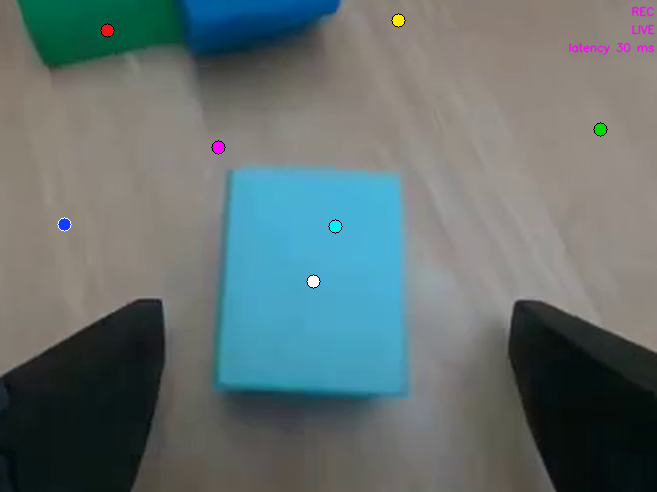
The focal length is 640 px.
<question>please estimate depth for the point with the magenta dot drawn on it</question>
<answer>0.127 m</answer>
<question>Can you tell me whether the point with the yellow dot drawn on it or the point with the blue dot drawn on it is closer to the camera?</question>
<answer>The point with the blue dot drawn on it</answer>
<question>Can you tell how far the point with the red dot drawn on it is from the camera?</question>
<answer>0.124 m</answer>
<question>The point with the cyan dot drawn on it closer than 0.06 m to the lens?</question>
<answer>No</answer>
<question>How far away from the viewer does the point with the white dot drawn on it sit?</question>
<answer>0.102 m</answer>
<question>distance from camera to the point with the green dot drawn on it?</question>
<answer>0.135 m</answer>
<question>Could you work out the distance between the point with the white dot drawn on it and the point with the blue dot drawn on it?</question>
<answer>0.052 m</answer>
